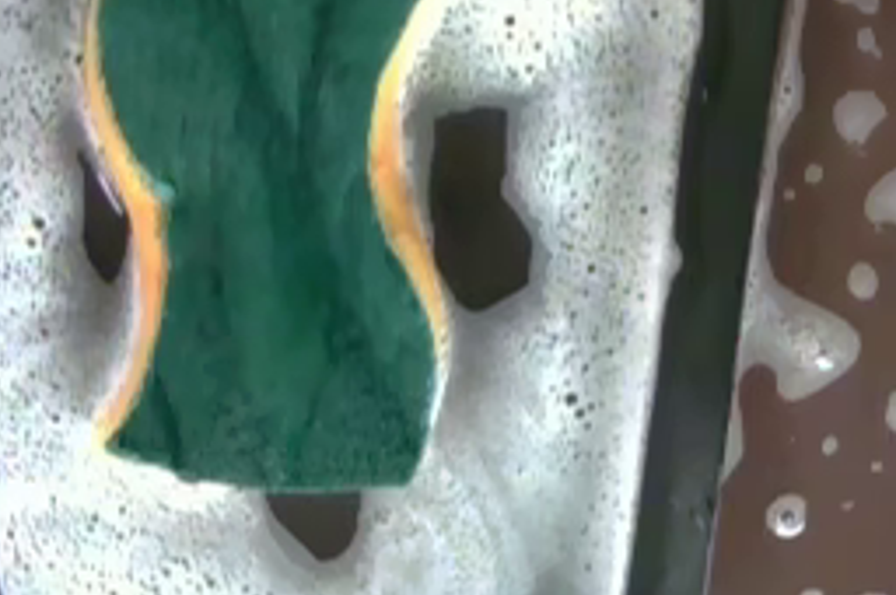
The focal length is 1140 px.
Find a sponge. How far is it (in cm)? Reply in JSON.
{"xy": [260, 22], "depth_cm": 22.5}
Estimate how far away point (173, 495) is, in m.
0.25
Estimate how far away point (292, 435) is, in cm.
23.3
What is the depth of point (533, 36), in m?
0.27
